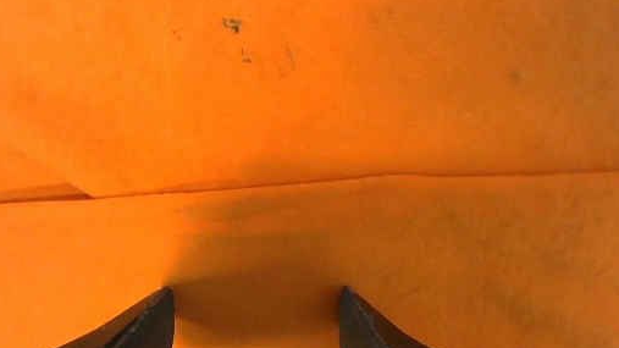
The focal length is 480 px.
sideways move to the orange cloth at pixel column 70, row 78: left 51 mm
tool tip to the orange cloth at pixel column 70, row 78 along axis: 38 mm
